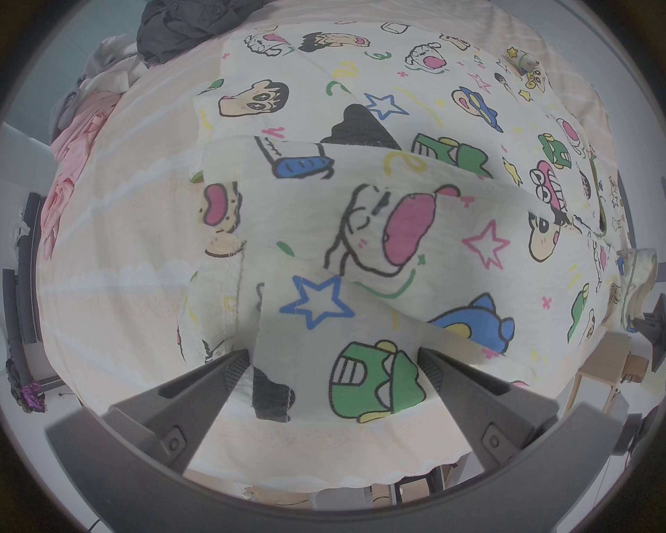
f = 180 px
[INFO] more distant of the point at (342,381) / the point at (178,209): point at (178,209)
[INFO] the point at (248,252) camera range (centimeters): 7.6
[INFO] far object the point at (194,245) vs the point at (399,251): point at (194,245)
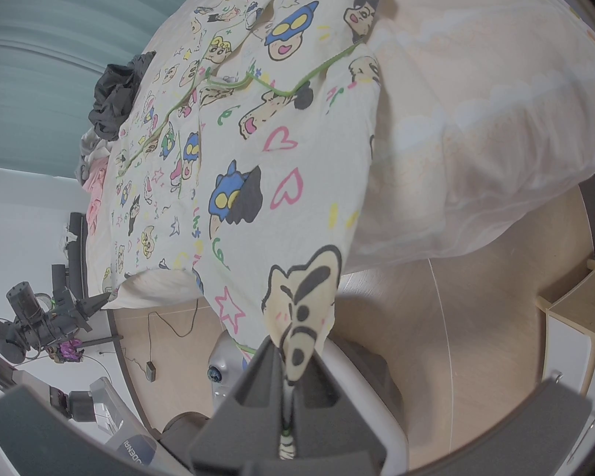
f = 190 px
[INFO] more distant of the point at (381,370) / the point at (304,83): point at (381,370)
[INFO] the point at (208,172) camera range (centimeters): 13.4
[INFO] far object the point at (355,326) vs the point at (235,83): point at (355,326)
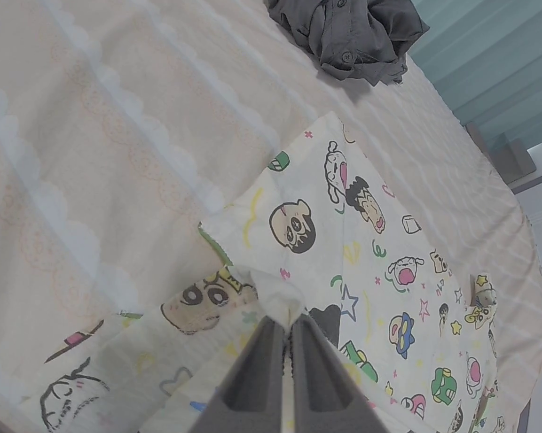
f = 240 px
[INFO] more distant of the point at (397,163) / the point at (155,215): point at (397,163)
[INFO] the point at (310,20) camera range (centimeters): 25.2
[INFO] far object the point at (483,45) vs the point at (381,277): point at (483,45)
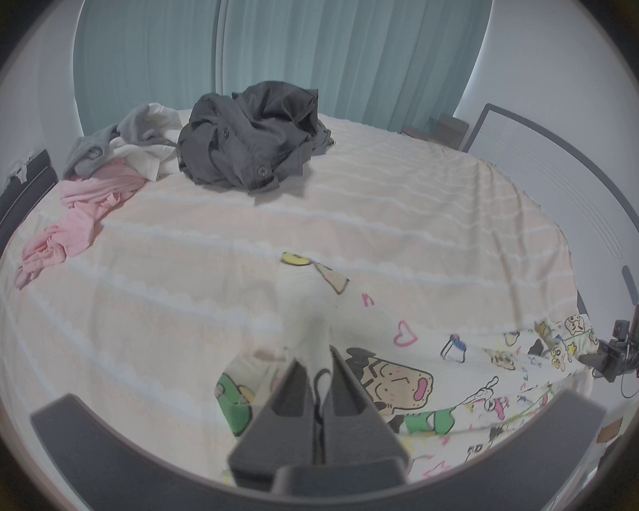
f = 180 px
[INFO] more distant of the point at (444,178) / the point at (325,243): point at (444,178)
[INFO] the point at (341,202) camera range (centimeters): 26.9
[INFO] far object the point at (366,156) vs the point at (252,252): point at (366,156)
